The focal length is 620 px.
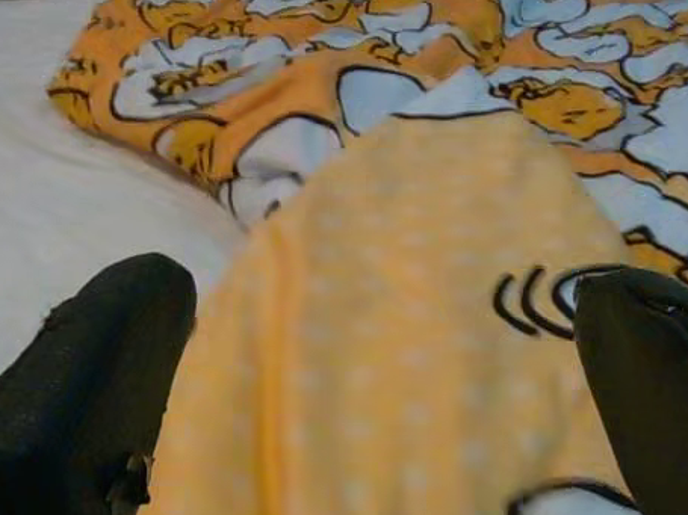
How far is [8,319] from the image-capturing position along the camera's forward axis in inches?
15.20

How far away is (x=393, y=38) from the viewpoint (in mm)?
756

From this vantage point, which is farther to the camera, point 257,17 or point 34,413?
point 257,17

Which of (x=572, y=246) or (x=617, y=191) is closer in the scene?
(x=572, y=246)

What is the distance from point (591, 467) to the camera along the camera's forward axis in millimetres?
248

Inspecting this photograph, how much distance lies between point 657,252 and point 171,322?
1.232 ft

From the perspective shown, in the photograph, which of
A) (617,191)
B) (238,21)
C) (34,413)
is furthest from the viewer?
(238,21)

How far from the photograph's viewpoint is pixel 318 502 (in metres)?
0.23

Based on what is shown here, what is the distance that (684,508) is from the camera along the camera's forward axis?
7.5cm

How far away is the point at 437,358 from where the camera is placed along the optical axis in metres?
0.28

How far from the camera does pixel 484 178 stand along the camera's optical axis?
1.206 feet

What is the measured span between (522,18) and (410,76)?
0.35 m

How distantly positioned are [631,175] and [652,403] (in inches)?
17.05

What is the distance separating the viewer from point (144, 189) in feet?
1.66

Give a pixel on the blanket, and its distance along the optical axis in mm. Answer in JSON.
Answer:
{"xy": [421, 336], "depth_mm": 283}

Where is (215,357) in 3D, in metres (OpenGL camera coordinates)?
(-0.059, -0.046, -0.286)

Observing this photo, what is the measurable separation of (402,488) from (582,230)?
17.9cm

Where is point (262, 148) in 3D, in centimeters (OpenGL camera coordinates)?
(-5.6, 7.4, -41.9)
